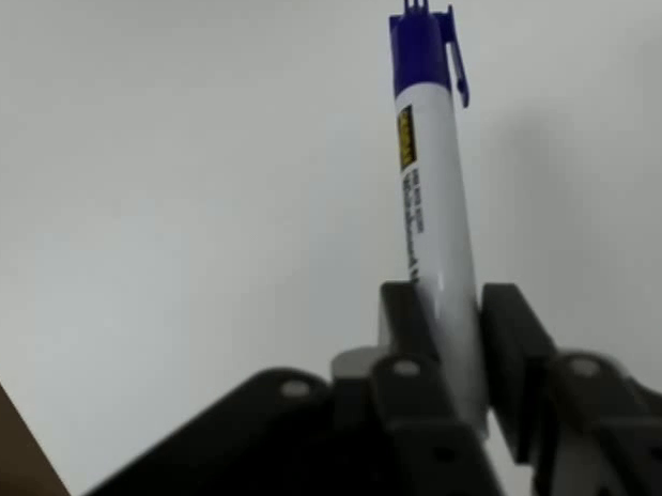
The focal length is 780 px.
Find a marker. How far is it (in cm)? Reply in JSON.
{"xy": [437, 179], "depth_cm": 18.2}
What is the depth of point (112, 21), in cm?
38.5
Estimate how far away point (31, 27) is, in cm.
40.1
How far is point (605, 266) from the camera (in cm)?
31.2
